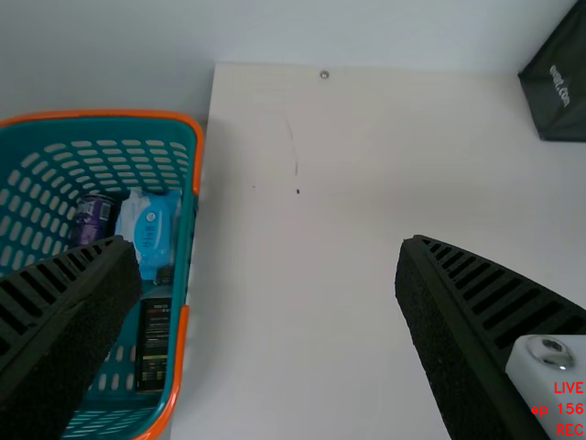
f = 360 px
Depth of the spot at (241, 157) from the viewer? 476 millimetres.
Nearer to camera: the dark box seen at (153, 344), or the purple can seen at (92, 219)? The dark box.
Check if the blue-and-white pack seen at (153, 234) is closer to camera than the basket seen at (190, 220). No.
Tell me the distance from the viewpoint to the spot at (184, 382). 366 millimetres.
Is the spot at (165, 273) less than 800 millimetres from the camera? Yes.
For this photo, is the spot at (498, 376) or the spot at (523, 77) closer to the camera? The spot at (498, 376).
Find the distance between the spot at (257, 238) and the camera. 432 millimetres.
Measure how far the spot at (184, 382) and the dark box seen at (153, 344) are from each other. 106 millimetres.
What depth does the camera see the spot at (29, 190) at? 481 millimetres.
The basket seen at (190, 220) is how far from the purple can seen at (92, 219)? 235 millimetres.
